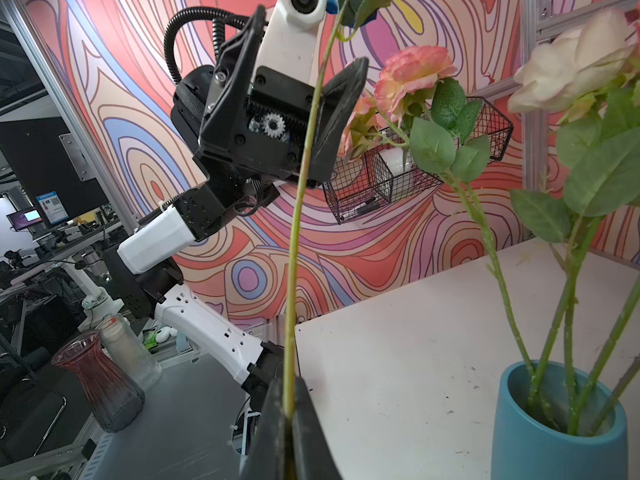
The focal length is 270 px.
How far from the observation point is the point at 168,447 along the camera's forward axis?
522 mm

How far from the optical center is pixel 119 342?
0.643 m

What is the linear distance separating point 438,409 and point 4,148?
1010 millimetres

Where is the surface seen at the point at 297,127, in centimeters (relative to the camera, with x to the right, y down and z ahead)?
(-2.0, -8.4, 21.4)

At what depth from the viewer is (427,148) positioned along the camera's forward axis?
279 millimetres

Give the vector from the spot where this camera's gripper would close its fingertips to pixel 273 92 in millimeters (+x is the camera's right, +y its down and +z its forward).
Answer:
(-25, -156, 107)

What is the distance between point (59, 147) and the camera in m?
0.621

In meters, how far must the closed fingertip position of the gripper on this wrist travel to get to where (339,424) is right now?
0.472

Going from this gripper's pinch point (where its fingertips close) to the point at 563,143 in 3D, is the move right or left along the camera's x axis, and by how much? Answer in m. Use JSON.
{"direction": "right", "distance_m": 0.206}

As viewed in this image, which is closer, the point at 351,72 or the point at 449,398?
the point at 351,72

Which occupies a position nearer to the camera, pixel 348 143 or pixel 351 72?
pixel 351 72

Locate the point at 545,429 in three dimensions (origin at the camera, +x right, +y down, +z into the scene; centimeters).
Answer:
(17.0, 13.6, 23.0)

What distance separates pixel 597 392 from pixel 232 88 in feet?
1.168

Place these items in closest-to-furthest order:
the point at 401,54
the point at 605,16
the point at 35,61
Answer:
1. the point at 605,16
2. the point at 401,54
3. the point at 35,61

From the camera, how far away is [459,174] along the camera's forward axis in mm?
279

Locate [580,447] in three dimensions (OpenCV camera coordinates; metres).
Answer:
(0.187, 0.141, 0.222)

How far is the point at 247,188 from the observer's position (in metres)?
0.303

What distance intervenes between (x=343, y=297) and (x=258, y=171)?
67.7 centimetres

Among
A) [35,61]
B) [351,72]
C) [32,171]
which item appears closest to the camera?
[351,72]

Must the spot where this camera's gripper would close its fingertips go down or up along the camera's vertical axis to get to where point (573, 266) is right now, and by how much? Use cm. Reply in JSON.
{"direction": "up", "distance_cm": 3.0}

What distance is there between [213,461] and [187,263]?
0.438 m

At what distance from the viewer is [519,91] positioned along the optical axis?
271 millimetres

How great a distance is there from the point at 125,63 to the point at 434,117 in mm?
645

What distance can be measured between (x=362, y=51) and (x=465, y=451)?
28.50 inches

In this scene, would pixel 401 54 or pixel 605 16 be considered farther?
pixel 401 54

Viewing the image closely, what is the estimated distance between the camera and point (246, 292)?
77.1cm

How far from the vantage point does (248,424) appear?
1.664 ft
